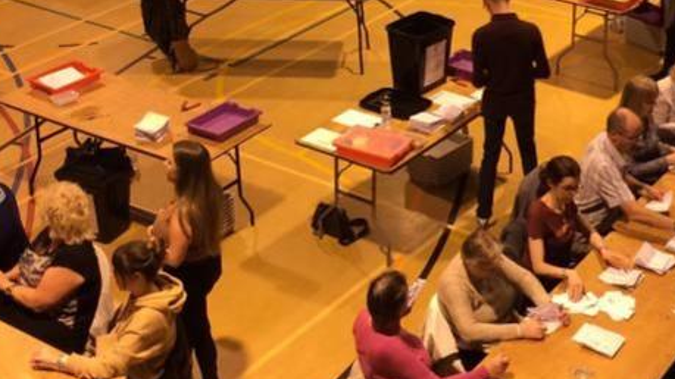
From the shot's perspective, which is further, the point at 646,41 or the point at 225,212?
the point at 646,41

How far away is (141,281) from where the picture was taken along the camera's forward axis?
5.00 metres

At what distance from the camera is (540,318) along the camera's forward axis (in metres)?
5.27

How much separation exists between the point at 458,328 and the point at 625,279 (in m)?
0.95

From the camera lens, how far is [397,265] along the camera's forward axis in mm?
7282

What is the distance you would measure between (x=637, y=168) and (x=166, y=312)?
3.09m

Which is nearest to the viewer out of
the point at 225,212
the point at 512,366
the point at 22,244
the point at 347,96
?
the point at 512,366

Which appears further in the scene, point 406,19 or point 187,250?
point 406,19

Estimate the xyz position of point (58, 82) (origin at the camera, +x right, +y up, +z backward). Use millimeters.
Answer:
(-1945, 746, -7821)

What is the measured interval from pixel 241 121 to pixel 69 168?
1.27 m

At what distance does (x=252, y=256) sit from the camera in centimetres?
744

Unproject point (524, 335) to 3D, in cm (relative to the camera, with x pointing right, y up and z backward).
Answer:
(88, -69, -516)

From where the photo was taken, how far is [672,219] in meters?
6.00

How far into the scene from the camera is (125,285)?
198 inches

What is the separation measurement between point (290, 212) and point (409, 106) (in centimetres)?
115

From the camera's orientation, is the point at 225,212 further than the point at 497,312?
Yes

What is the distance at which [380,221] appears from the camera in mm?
7769

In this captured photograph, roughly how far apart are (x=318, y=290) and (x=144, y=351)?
7.21 feet

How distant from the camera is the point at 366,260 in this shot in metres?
7.36

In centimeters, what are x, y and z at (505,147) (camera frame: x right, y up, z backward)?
(130, 33, -848)

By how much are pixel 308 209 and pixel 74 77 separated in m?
1.90

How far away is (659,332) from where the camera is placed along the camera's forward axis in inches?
203

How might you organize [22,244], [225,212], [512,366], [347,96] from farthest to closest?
1. [347,96]
2. [225,212]
3. [22,244]
4. [512,366]
